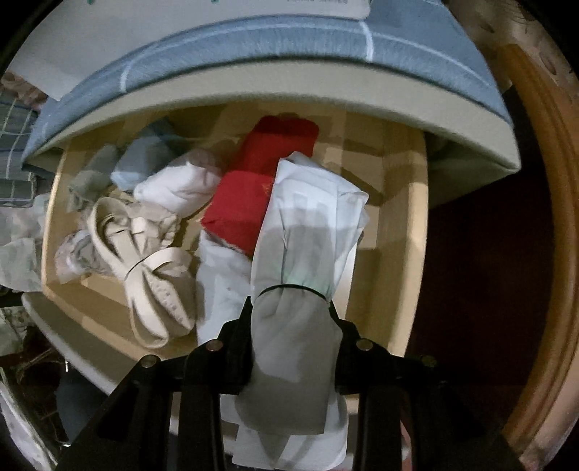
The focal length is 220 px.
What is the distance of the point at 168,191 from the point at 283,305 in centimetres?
14.6

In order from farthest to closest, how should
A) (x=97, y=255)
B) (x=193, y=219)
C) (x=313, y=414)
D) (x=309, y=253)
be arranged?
(x=193, y=219)
(x=97, y=255)
(x=309, y=253)
(x=313, y=414)

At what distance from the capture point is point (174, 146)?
21.1 centimetres

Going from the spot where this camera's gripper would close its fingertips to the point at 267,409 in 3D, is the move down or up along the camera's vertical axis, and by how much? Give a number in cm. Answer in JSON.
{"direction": "down", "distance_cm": 2.2}

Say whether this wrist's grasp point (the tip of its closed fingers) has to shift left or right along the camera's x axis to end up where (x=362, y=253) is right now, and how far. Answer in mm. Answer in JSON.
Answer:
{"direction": "right", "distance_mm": 67}

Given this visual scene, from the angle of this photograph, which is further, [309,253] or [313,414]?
[309,253]

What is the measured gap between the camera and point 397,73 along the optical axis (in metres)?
0.064

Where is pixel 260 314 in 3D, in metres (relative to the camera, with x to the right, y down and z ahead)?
(-0.012, 0.029, 0.092)

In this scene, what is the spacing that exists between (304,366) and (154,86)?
0.144 m

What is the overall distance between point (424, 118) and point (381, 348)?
0.303ft

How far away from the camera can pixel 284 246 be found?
0.104m

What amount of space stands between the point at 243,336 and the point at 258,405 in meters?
0.029

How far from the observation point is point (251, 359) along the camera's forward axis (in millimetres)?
78

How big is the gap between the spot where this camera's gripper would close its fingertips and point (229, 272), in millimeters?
69

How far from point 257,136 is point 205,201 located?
0.079 metres

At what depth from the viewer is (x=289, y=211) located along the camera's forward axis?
11.0cm

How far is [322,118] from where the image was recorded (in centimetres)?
20.9

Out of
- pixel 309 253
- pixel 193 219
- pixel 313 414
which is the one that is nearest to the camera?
pixel 313 414

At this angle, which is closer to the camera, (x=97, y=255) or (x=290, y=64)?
(x=290, y=64)

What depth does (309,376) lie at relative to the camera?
72 millimetres

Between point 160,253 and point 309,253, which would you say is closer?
point 309,253

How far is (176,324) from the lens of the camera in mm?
152

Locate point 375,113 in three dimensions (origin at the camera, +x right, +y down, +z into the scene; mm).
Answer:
(33, -51, 70)

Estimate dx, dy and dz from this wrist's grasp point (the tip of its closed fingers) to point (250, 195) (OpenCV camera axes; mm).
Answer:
(-31, -76, 43)

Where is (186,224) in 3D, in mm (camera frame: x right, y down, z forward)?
(-105, -22, 212)

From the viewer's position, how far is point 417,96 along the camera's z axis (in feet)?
0.213

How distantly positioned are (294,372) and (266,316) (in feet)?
0.088
